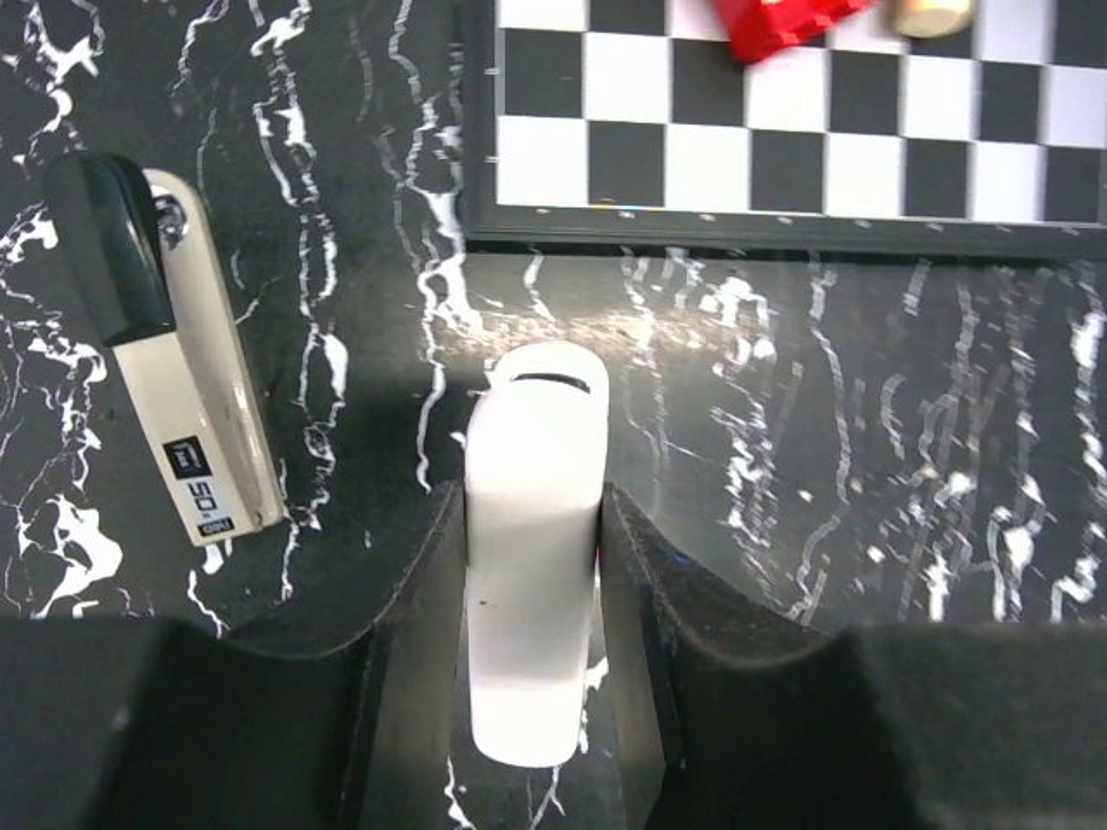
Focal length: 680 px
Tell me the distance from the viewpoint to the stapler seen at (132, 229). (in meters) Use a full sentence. Measured from the camera, the stapler seen at (132, 229) is 0.227 meters away.
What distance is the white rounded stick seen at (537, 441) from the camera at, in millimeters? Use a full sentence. Looking through the camera, the white rounded stick seen at (537, 441) is about 128 millimeters away.
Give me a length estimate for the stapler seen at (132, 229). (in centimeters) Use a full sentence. The overall length of the stapler seen at (132, 229) works out to 14.0 centimeters.
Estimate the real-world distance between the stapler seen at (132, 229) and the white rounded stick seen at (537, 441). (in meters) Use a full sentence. Measured point to point, the stapler seen at (132, 229) and the white rounded stick seen at (537, 441) are 0.182 meters apart.
